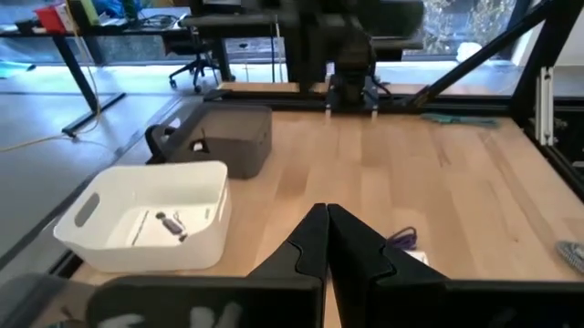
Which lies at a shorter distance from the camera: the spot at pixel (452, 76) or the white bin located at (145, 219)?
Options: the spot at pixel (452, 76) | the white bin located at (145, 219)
the white bin located at (145, 219)
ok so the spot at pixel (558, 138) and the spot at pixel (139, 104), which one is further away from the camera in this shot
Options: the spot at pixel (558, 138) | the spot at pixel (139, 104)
the spot at pixel (139, 104)
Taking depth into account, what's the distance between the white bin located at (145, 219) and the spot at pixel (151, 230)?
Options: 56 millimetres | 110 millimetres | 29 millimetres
29 millimetres
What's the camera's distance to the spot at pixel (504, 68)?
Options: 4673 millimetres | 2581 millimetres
2581 millimetres
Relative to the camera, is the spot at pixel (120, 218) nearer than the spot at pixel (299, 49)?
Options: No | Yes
No
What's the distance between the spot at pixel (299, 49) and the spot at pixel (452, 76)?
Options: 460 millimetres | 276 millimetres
460 millimetres
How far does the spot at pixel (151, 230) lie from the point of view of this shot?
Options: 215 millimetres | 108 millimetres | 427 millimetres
427 millimetres
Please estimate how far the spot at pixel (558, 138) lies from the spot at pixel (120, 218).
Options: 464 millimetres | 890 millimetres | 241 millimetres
890 millimetres
